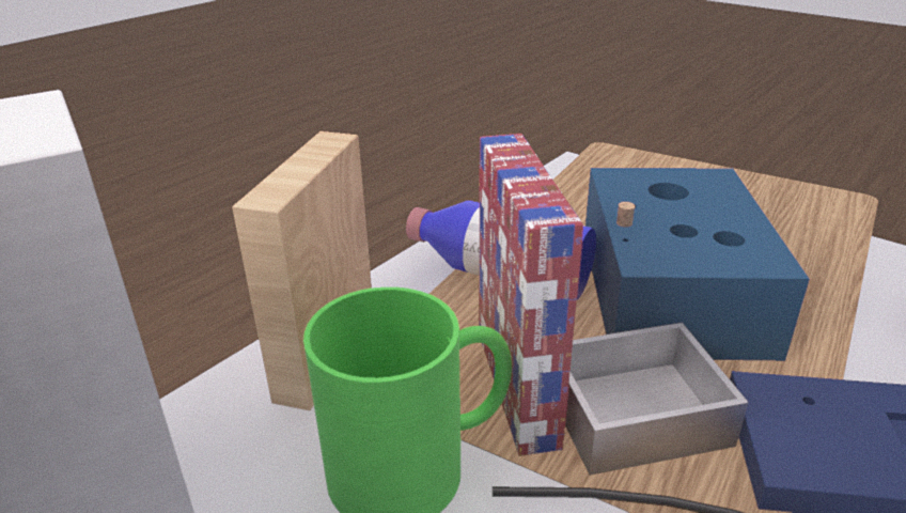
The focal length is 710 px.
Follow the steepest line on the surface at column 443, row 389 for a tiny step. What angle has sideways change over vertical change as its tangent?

0 deg.

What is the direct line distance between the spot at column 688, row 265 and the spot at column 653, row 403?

10 cm.

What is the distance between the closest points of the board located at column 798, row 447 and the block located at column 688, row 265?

3 cm.

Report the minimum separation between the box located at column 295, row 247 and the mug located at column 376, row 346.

4 cm.

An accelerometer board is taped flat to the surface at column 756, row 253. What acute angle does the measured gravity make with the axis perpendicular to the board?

0 deg.

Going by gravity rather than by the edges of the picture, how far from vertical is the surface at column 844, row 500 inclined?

0 deg.

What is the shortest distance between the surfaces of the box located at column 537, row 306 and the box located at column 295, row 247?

9 cm.

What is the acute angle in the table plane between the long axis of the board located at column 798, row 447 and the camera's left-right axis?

8 deg.

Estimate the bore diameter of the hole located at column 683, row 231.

2 cm.

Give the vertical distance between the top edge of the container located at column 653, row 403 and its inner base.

3 cm.

